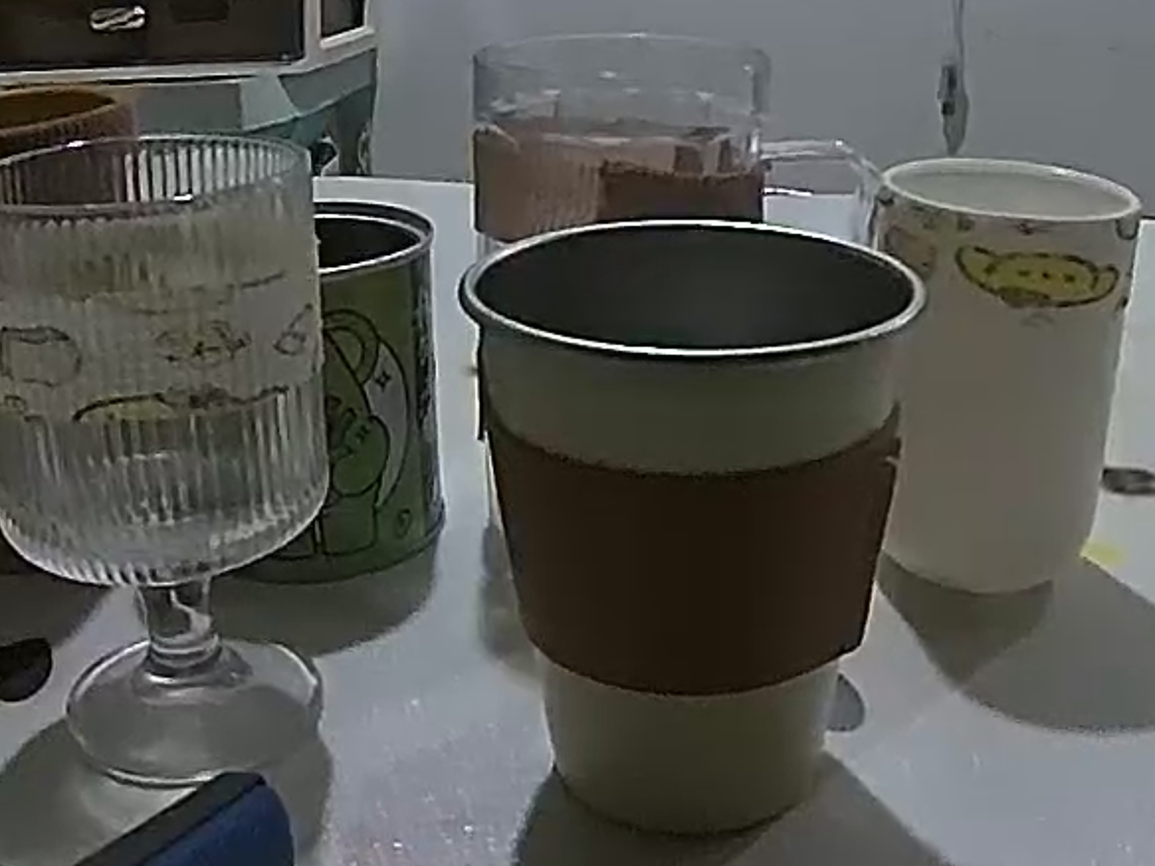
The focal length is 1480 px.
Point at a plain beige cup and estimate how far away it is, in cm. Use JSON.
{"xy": [688, 387], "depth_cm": 23.9}
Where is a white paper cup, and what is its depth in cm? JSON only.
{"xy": [1019, 254], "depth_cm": 33.5}
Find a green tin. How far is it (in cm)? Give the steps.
Position in the image: (381, 514)
Edge pixels: (339, 577), (408, 212)
Span in the image = √((408 − 339)² + (577 − 212)²) = 371 px
Physical span ≈ 10.2 cm
Depth = focal length × physical span / span in the image = 1480 × 10.2 / 371 = 40.7 cm
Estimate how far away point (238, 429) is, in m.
0.267
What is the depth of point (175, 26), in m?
1.142
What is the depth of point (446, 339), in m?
0.551
